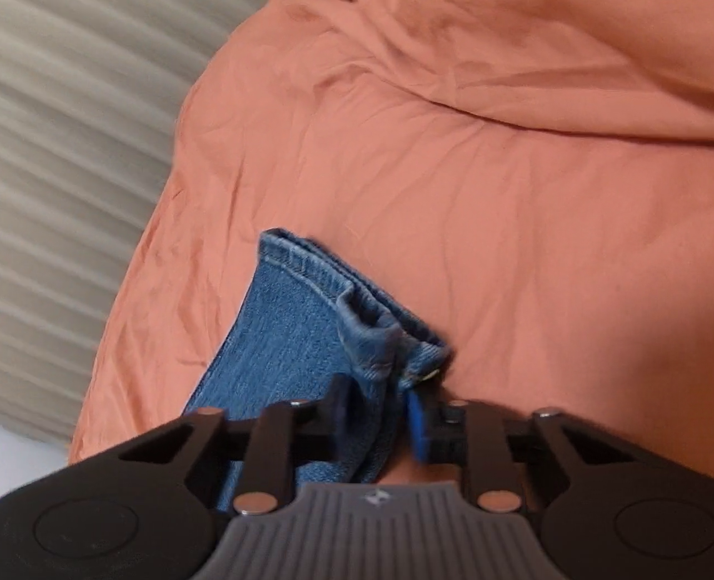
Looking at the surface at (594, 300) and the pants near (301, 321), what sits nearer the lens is the surface at (594, 300).
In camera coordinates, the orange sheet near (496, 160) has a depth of 13.7 cm.
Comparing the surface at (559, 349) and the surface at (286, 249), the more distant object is the surface at (286, 249).
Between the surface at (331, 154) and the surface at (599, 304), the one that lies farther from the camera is the surface at (331, 154).
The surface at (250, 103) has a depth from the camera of 36.4 cm.
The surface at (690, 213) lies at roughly 7.8 cm from the camera.
